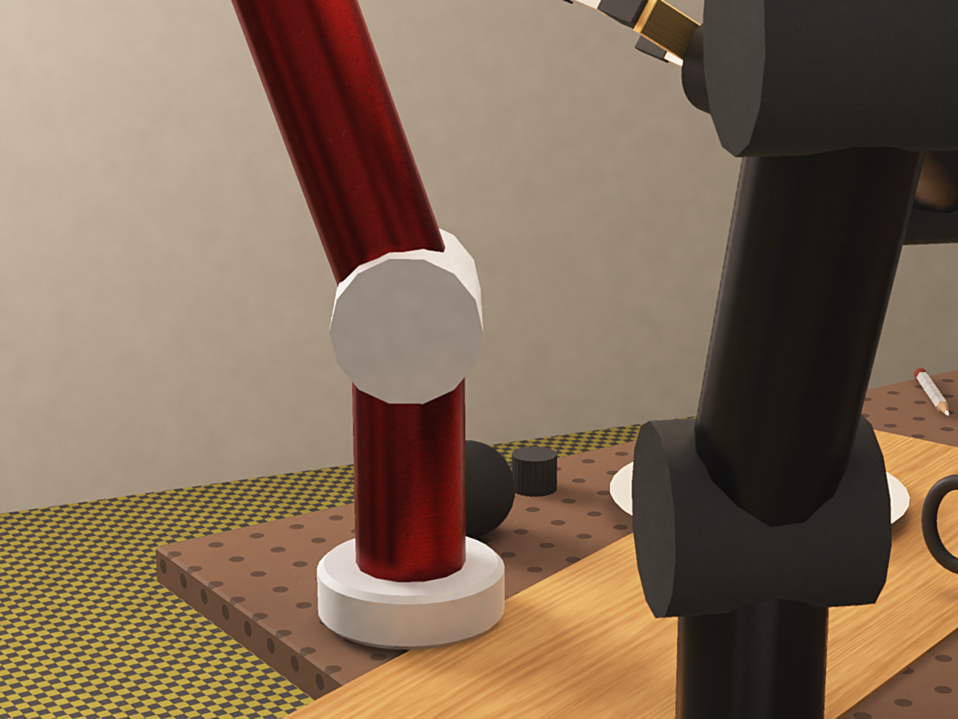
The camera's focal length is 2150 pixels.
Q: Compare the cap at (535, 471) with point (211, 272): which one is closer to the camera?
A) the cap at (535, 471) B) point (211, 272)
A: A
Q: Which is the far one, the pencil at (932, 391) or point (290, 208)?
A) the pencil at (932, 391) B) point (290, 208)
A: B
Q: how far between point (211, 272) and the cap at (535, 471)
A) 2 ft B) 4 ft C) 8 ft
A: C
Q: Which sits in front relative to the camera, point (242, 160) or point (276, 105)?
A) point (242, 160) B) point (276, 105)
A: B
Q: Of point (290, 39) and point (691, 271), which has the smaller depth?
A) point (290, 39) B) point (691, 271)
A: A
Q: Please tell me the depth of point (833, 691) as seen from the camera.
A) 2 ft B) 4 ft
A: B
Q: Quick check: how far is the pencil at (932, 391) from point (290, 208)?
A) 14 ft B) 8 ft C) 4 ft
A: B
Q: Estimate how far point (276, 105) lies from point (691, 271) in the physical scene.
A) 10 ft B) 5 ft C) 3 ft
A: A
